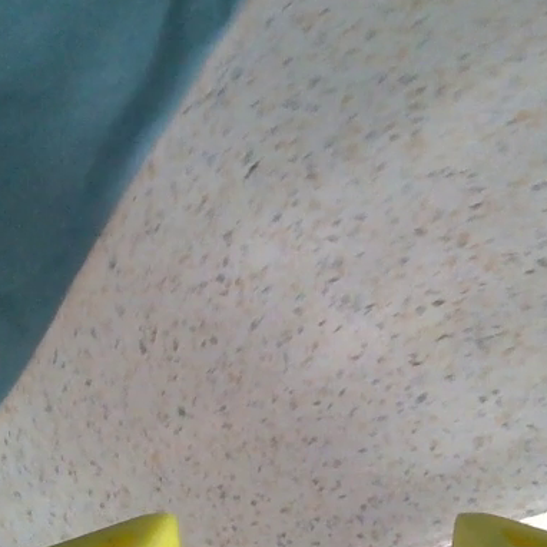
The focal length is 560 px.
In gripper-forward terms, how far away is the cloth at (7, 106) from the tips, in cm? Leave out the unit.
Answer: 18.6
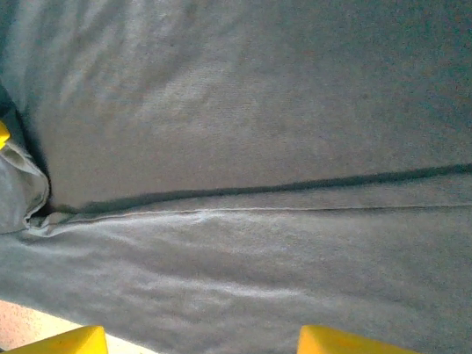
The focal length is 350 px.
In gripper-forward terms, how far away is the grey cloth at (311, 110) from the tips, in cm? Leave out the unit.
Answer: 10.8
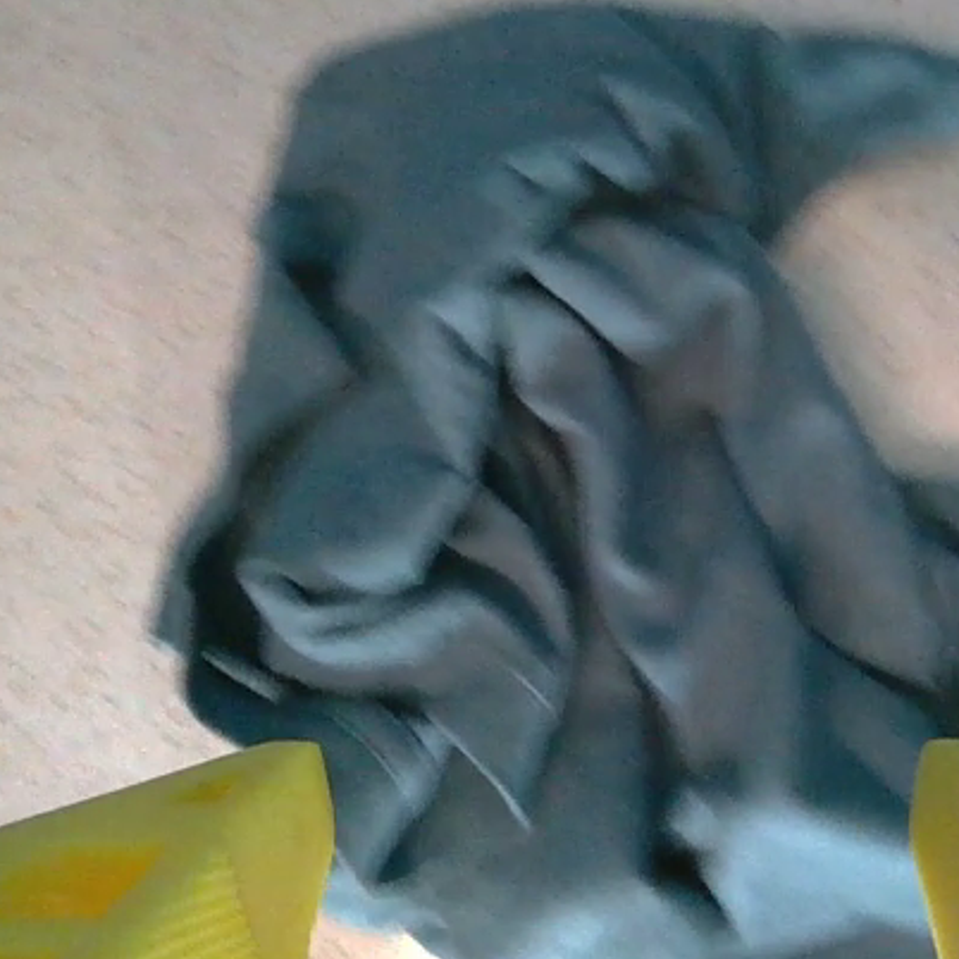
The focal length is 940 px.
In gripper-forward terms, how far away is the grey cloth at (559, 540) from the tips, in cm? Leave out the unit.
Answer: 15.8
